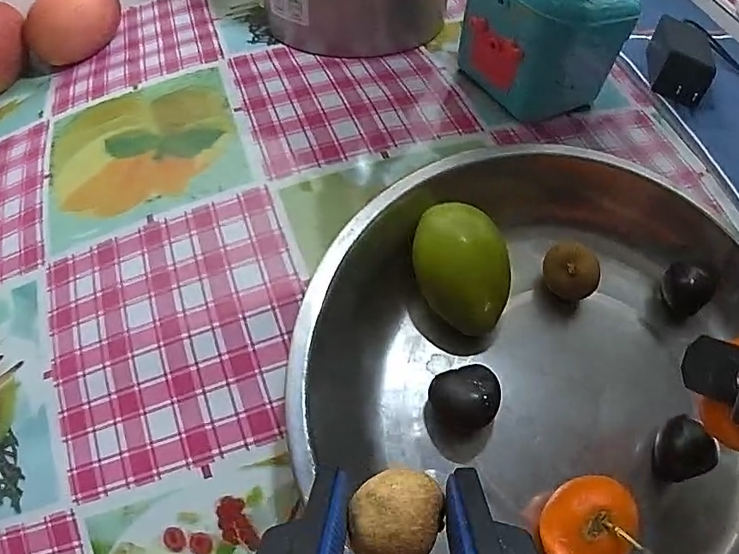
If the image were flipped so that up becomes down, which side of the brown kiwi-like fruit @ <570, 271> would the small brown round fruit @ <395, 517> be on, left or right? left
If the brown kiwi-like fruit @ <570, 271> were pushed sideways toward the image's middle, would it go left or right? left
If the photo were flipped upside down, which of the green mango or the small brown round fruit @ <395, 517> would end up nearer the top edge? the small brown round fruit
